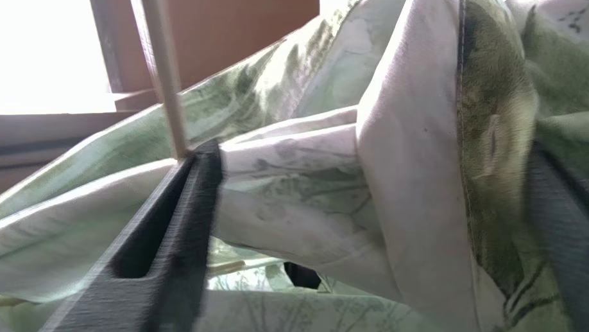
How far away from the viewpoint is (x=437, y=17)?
10.8 cm

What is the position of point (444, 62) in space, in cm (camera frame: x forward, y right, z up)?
(10.7, 4.0, 2.8)

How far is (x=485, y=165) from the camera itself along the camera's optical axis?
103 millimetres

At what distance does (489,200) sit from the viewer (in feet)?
0.340

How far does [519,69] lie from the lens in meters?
0.099

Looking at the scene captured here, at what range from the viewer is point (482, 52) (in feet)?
0.341

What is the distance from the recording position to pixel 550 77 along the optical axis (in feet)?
0.441

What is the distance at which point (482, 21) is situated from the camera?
0.344ft

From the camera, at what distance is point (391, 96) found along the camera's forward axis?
0.353ft

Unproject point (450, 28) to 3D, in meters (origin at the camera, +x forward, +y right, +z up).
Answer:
(0.107, 0.042, 0.037)

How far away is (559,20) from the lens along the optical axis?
13.1cm
